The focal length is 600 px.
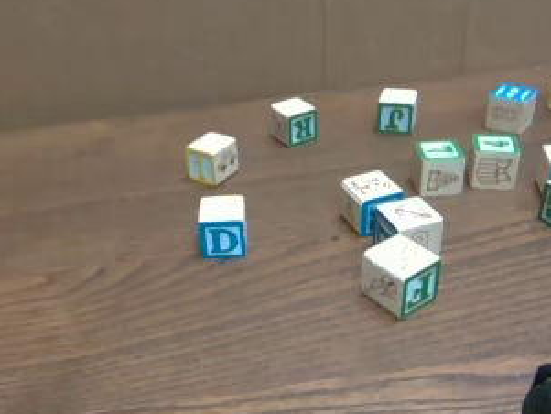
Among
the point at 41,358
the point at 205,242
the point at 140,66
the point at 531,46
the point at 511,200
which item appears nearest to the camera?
the point at 41,358

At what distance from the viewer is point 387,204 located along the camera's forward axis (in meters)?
0.384

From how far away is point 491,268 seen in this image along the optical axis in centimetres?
37.4

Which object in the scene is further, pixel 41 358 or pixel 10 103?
pixel 10 103

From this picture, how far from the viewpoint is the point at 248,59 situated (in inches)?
24.05

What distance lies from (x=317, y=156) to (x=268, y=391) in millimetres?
245

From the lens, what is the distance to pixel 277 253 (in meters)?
0.395

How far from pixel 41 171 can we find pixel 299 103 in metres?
0.237

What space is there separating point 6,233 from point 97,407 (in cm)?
19.3

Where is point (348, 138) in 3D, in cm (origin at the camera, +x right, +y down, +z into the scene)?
(6.2, -6.0, 52.9)

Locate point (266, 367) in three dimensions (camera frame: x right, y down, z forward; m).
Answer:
(-0.006, 0.083, 0.314)

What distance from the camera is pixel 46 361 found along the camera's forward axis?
321mm

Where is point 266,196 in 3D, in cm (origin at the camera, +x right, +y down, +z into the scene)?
(-0.8, -0.8, 45.6)

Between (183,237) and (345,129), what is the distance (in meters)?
0.201

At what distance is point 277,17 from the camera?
591 mm

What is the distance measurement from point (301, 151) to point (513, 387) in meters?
0.268

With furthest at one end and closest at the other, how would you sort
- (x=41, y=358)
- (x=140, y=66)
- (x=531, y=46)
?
(x=531, y=46) > (x=140, y=66) > (x=41, y=358)

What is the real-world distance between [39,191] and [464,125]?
0.370 metres

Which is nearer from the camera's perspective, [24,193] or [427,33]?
[24,193]

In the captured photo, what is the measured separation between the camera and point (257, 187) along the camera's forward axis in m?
0.467

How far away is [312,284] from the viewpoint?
367mm

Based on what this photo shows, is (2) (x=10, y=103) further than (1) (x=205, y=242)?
Yes

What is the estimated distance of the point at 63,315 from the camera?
350 millimetres
